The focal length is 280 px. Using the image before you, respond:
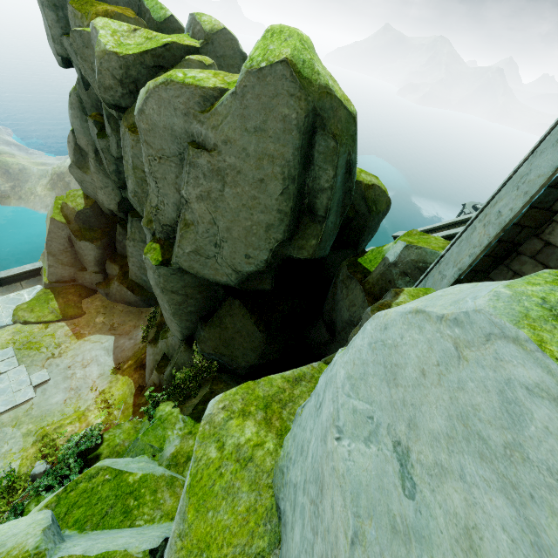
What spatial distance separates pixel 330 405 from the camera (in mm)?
2414

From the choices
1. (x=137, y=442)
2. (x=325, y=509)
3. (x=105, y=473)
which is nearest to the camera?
(x=325, y=509)

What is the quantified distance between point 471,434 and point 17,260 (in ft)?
181

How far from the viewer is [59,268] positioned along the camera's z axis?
2036cm

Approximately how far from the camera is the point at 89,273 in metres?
21.1

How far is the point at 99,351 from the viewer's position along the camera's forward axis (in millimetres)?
17953

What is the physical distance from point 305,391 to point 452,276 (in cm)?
403

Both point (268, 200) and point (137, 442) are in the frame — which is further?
point (137, 442)

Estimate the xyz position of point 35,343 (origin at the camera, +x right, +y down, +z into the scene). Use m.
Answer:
(-15.31, 4.08, 17.53)

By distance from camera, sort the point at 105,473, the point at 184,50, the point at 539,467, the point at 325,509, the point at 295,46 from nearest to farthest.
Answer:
the point at 539,467 → the point at 325,509 → the point at 295,46 → the point at 105,473 → the point at 184,50

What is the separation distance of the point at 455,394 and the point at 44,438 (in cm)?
1863

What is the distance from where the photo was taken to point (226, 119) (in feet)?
18.1

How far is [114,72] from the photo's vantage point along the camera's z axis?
337 inches

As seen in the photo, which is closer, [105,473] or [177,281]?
[105,473]

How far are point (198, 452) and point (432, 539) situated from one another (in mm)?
2713

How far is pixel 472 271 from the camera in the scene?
5.57 meters

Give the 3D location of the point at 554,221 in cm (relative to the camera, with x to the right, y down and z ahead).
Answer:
(470, -98, 477)

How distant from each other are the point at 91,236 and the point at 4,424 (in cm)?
1190

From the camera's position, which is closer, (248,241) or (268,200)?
(268,200)

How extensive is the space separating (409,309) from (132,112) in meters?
10.8

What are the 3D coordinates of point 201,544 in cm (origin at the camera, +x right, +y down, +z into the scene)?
(-79, 272, 286)

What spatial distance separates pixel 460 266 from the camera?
5.68 meters

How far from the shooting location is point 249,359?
863 cm
